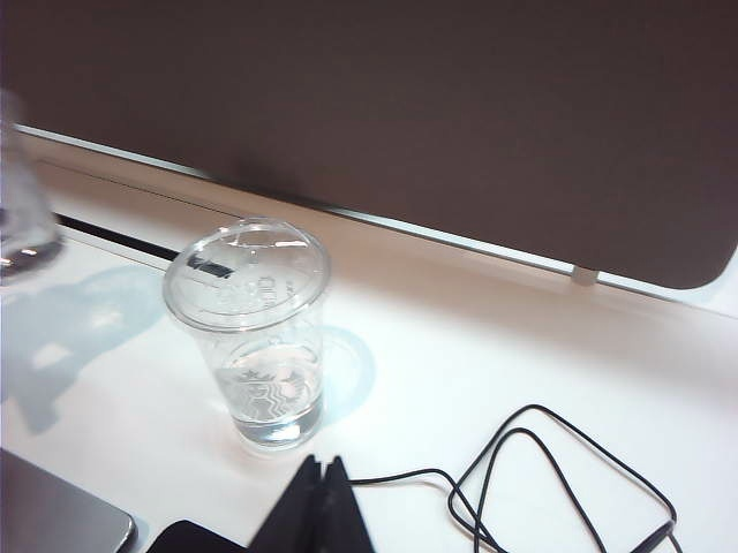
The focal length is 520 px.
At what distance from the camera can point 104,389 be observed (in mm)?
423

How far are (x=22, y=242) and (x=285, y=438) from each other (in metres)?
0.21

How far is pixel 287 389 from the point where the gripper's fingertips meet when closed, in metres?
0.24

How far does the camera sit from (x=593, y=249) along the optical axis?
47.2cm

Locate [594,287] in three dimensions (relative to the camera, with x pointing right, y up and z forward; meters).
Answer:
(0.209, -0.012, 0.502)

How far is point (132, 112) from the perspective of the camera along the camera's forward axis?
0.62m

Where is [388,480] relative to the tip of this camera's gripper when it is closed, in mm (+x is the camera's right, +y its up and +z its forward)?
(17, -104, 264)

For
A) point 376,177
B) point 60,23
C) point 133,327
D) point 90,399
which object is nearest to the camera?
point 90,399

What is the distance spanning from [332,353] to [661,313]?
0.973ft

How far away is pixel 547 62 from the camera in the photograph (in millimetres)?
384

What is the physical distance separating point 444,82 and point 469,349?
22.3 cm

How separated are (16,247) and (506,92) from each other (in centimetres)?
36.0

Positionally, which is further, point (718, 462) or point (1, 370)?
point (1, 370)

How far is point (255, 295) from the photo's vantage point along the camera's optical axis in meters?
0.29

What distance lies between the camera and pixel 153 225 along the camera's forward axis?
593 millimetres

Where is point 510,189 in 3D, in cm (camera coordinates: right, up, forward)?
(12.0, 7.6, 46.8)

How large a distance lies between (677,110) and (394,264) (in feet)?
0.90

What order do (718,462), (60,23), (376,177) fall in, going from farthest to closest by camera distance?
1. (60,23)
2. (376,177)
3. (718,462)

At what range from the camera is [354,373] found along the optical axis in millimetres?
429

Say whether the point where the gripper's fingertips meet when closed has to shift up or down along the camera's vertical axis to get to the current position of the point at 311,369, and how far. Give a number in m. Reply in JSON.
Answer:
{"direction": "down", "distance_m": 0.024}

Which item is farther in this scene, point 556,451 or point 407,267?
point 407,267

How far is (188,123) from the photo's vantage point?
594 millimetres

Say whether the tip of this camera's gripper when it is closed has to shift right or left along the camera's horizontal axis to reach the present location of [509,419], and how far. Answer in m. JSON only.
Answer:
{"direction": "right", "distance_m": 0.109}

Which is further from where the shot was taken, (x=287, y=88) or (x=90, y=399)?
(x=287, y=88)

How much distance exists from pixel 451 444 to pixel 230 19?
41.2 cm

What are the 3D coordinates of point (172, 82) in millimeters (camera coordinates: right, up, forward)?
(-216, 205, 561)

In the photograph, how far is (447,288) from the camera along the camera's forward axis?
0.51 m
